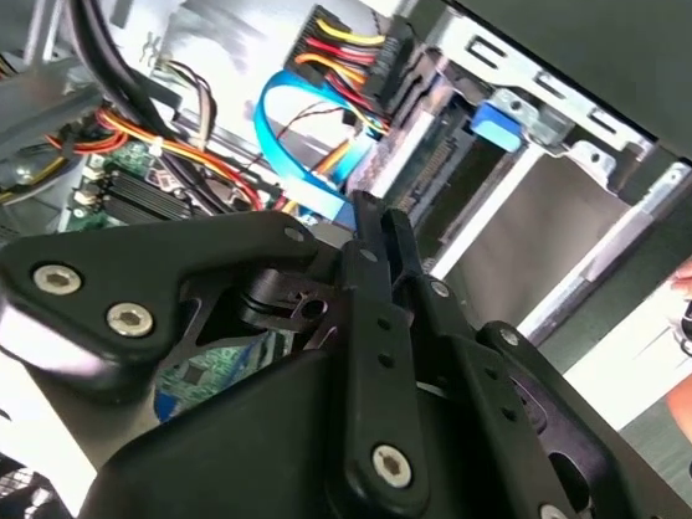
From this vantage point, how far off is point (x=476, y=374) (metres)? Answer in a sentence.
The camera sees point (x=476, y=374) at a depth of 0.092 metres.
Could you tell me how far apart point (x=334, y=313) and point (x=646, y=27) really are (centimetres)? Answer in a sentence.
The direct distance between point (x=334, y=313) and point (x=646, y=27) works out to 12.2 centimetres.
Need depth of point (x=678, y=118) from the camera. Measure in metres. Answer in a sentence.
Looking through the camera, point (x=678, y=118) is about 0.151 metres away.
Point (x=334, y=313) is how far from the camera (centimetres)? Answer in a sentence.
The camera is separated from point (x=334, y=313) by 9.9 centimetres.
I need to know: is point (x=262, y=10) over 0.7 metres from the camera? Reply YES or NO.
NO
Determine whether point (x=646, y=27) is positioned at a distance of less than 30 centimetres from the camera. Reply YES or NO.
YES
